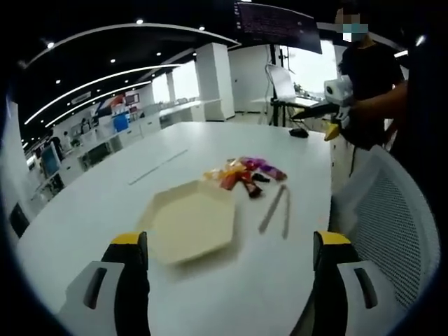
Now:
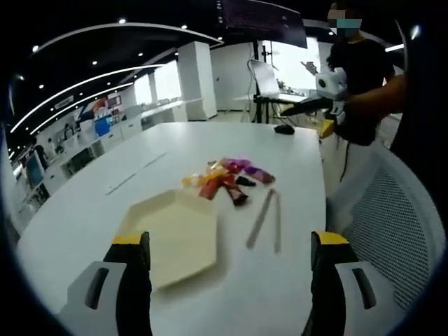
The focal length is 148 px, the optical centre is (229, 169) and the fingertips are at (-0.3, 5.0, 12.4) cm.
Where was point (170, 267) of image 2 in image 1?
[189, 246]
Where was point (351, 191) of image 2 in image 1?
[354, 191]
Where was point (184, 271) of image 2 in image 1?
[202, 248]
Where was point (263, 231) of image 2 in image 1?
[273, 219]
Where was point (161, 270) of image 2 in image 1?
[179, 248]
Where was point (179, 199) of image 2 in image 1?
[201, 190]
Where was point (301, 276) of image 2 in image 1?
[305, 261]
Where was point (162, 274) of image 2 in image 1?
[180, 251]
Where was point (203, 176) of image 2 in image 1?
[223, 171]
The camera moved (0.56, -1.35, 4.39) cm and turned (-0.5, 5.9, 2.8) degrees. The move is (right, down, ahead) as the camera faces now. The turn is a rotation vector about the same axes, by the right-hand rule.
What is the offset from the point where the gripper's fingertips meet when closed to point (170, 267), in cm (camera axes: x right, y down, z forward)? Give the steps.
In image 1: (189, 246)
Lens distortion: too large to triangulate
Estimated depth ≈ 17.9 cm
Right of the camera ≈ -9.2 cm
Down from the camera ≈ 15.2 cm
Offset = (right, down, depth) - fingertips = (-9.2, 15.2, 17.9) - (-0.3, 5.0, 12.4) = (-8.9, 10.2, 5.5) cm
Between the fingers? no
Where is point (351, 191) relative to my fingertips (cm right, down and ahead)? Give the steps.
In image 1: (354, 191)
Lens distortion: too large to triangulate
Estimated depth ≈ 21.9 cm
Right of the camera ≈ 24.5 cm
Down from the camera ≈ 4.4 cm
Offset = (right, down, depth) - fingertips = (24.5, 4.4, 21.9) - (-0.3, 5.0, 12.4) = (24.8, -0.6, 9.5) cm
Between the fingers? no
